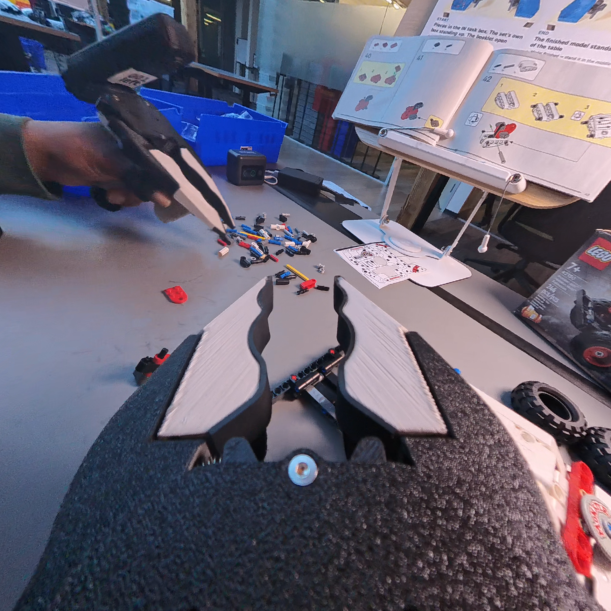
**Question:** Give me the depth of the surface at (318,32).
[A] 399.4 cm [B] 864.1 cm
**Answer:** A

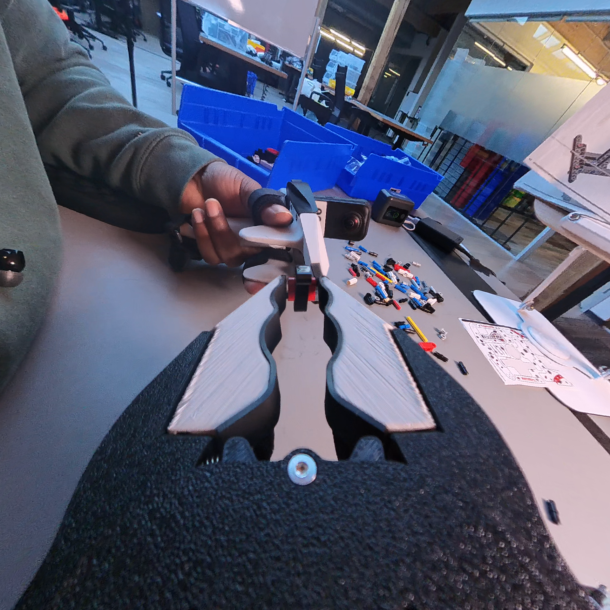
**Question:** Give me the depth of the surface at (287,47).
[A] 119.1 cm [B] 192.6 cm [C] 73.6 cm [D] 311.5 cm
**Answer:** B

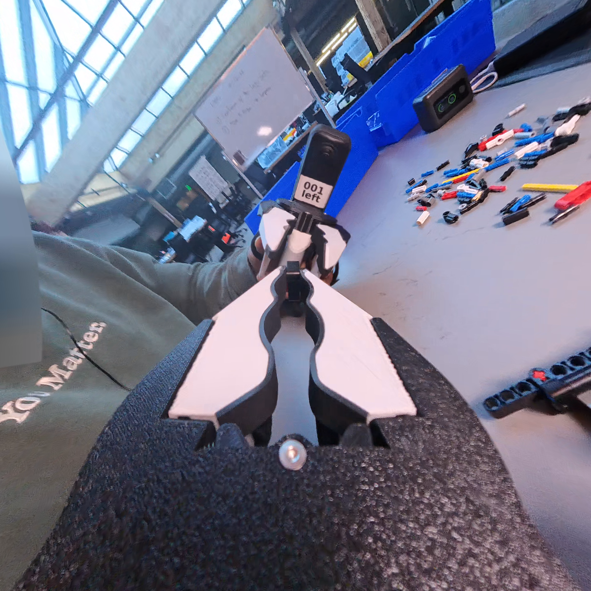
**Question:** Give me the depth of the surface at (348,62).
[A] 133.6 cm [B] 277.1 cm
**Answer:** B

